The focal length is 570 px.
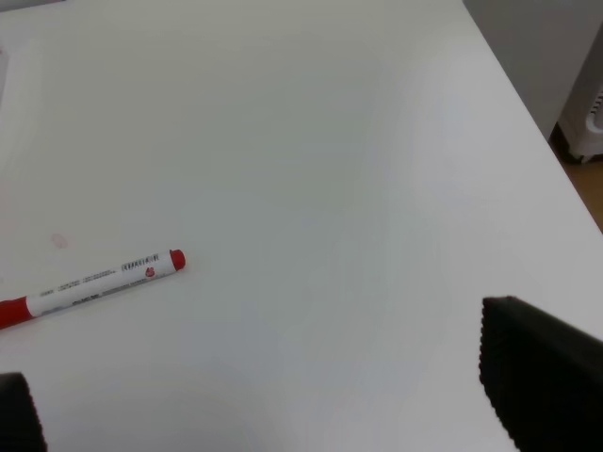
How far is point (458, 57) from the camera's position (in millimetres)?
545

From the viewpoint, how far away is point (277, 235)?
16.75 inches

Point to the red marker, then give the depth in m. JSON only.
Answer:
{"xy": [90, 282], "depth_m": 0.393}

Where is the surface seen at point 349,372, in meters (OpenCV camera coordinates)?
(0.031, 0.089, 0.355)

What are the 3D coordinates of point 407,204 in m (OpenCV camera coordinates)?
(0.083, -0.019, 0.438)

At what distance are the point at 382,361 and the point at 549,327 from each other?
269mm

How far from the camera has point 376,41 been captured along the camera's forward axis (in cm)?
56.8

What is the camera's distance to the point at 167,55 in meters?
0.571

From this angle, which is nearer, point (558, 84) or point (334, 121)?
point (334, 121)

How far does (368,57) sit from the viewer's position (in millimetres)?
553

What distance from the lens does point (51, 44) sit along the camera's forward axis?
592 millimetres

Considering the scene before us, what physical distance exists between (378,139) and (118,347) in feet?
0.869

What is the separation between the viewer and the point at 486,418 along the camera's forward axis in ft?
1.095

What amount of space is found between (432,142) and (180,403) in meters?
0.288

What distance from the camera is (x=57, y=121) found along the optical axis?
1.698 ft

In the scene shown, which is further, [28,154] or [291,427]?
[28,154]

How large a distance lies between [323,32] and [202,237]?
27.5cm

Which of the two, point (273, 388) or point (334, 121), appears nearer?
point (273, 388)
